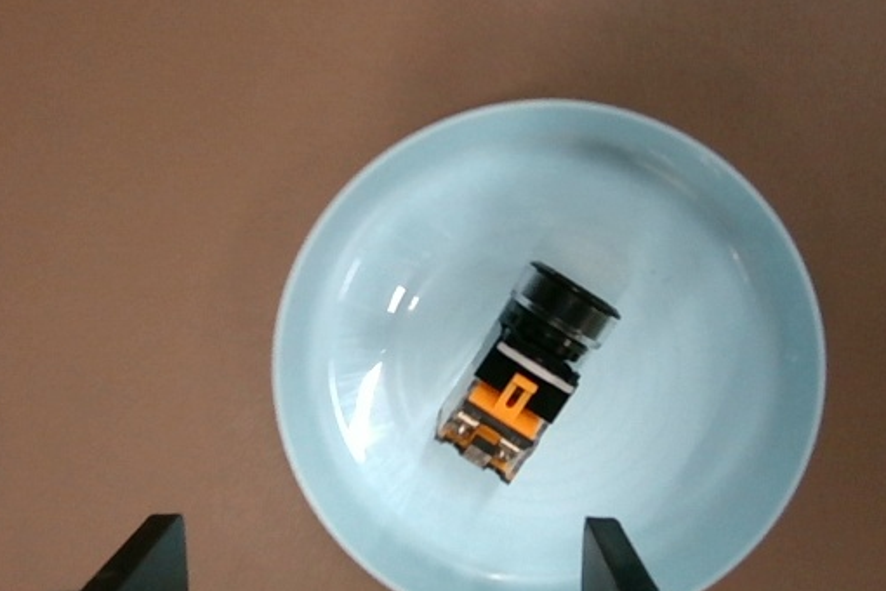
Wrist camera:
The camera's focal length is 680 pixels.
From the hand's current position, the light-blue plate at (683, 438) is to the right.
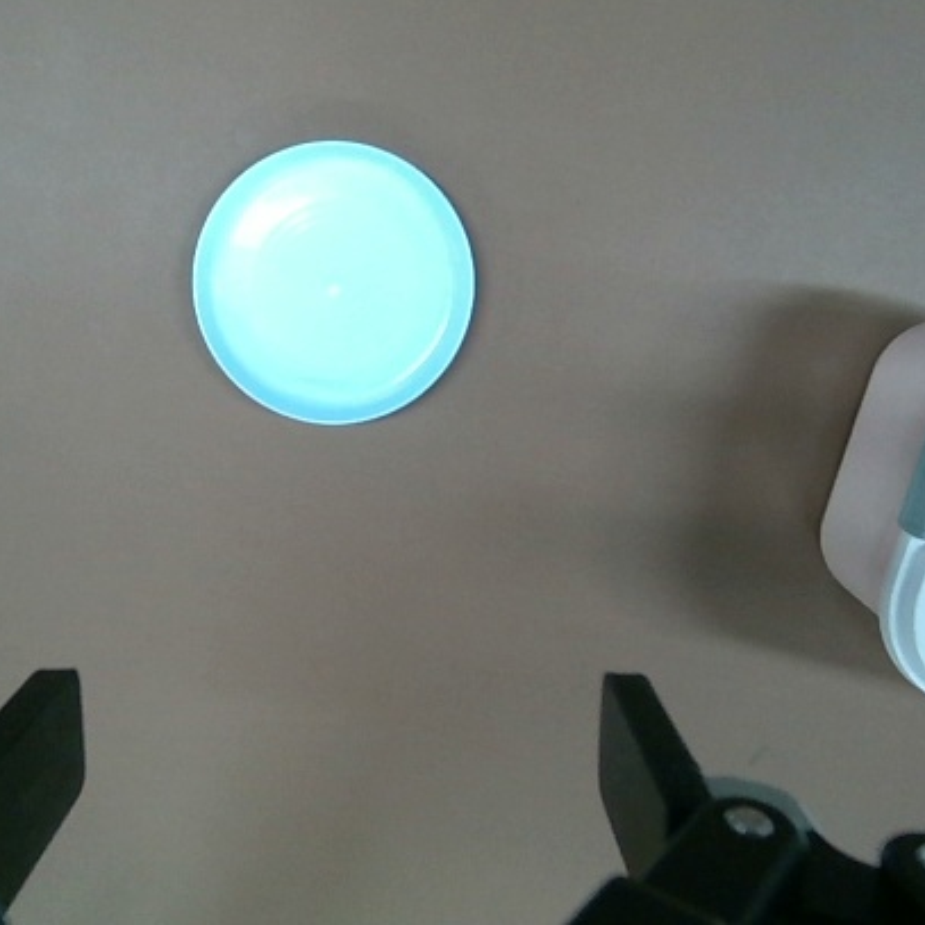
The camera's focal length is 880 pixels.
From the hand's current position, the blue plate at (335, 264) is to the left.
